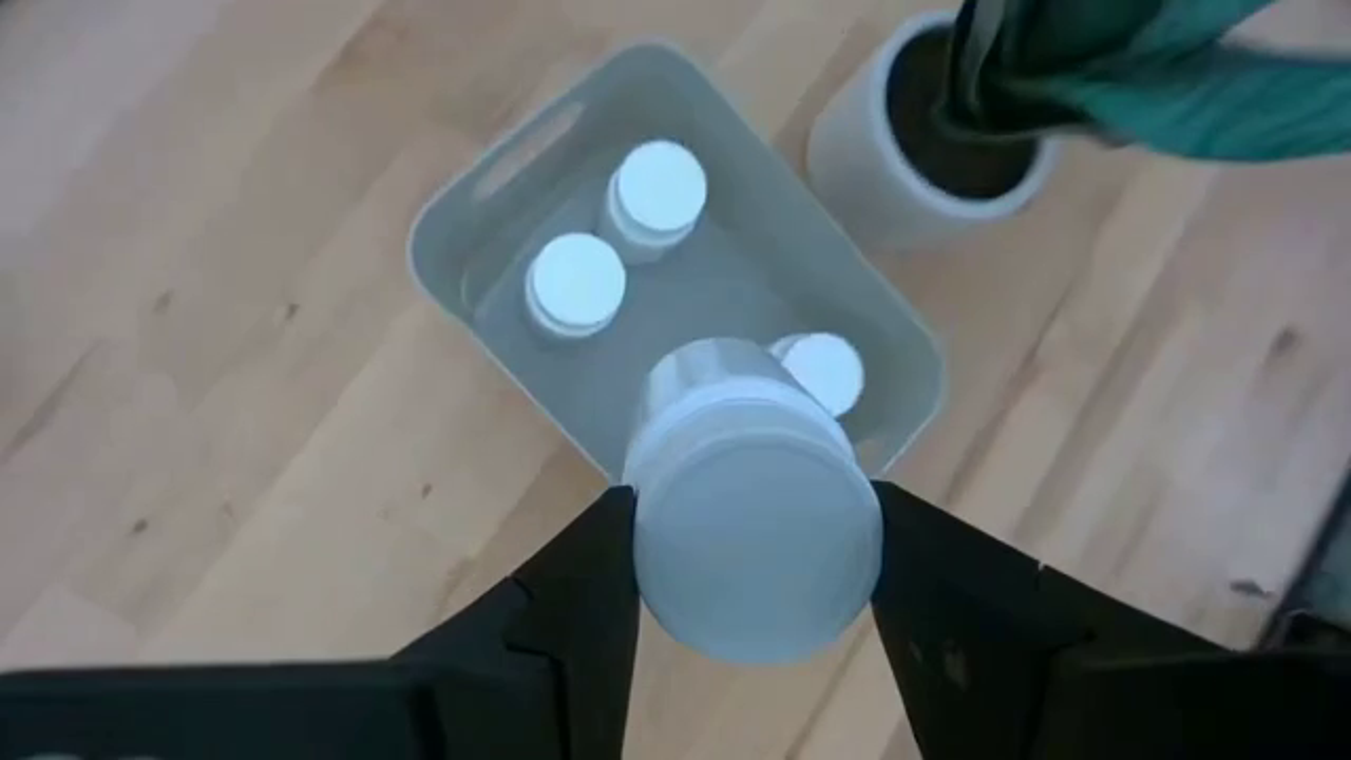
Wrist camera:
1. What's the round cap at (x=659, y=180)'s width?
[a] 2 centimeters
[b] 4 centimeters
b
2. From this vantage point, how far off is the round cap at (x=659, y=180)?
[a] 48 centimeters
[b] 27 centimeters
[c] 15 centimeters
b
